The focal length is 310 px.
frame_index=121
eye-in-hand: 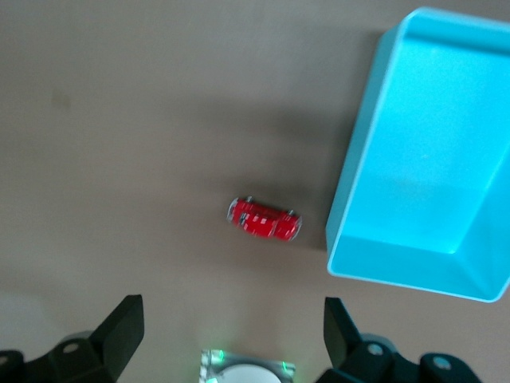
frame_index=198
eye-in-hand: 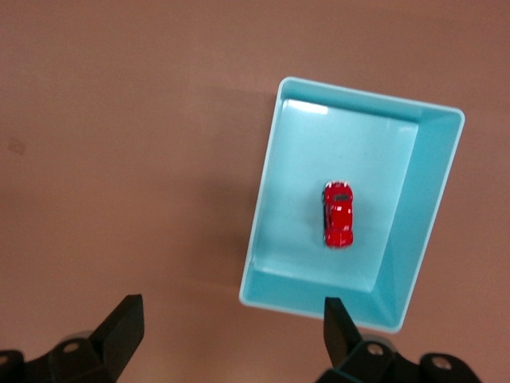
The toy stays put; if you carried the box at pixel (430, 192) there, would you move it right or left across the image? left
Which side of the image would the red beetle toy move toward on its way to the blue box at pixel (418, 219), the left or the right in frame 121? right
